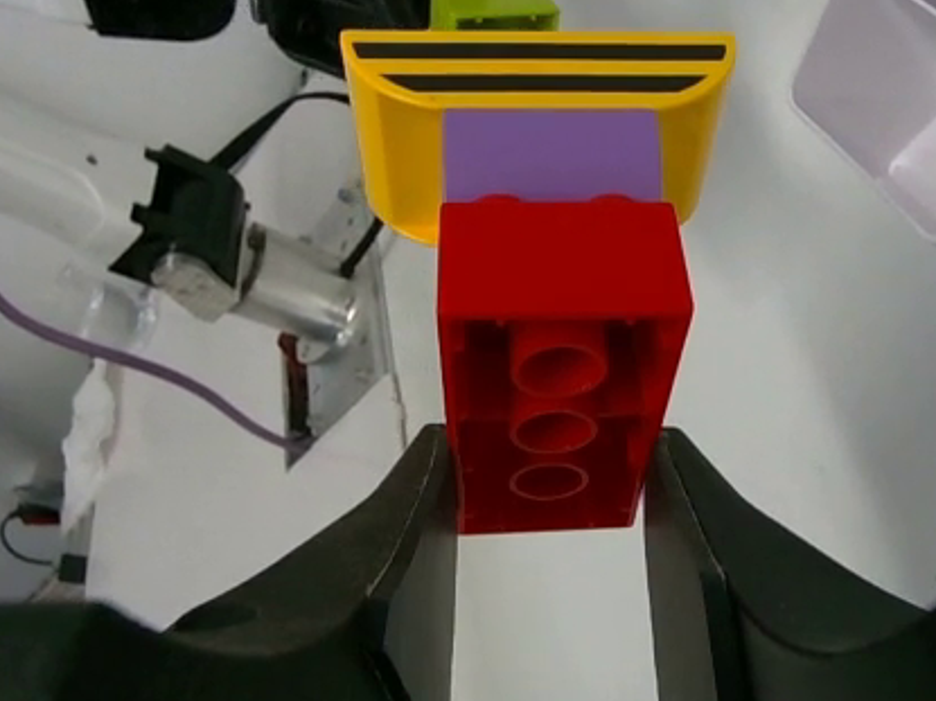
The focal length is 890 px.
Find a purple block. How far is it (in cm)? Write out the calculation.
Location: (537, 154)
Edge pixels: (443, 156), (659, 156)
Span in pixels = 659 − 443 = 216 px
Real span ≈ 2.9 cm
Depth = focal length × real span / span in pixels = 890 × 2.9 / 216 = 11.9 cm
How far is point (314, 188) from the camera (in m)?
0.76
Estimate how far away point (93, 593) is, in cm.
84.2
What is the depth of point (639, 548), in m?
0.39
